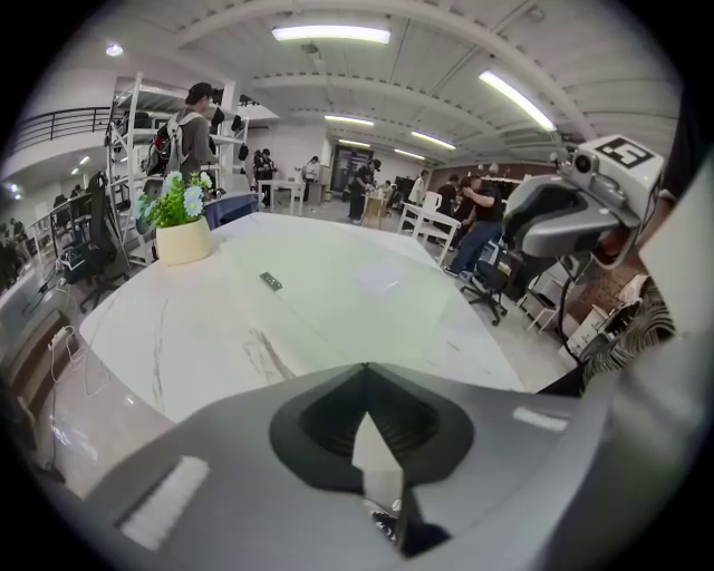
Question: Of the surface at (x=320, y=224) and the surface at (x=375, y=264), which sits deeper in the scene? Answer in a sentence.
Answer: The surface at (x=320, y=224) lies farther out.

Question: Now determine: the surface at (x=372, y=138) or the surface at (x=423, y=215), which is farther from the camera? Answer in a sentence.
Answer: The more distant is the surface at (x=372, y=138).

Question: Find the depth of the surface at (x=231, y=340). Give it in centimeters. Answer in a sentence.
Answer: I'd estimate 16.2 cm.

